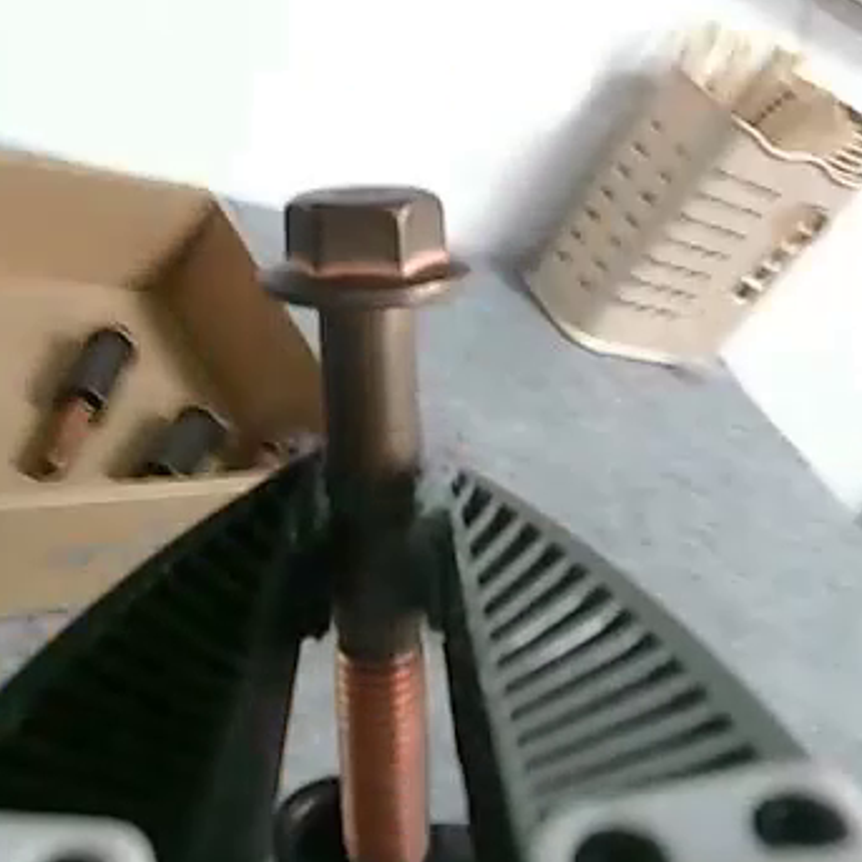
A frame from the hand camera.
Moving the beige perforated holder at (707, 199) away from the photo's centre by pulling: which side is the puller on, left or right?
right
If you faced the camera, which of your ears, right or left, would be nearer to the beige perforated holder at (707, 199)?
left
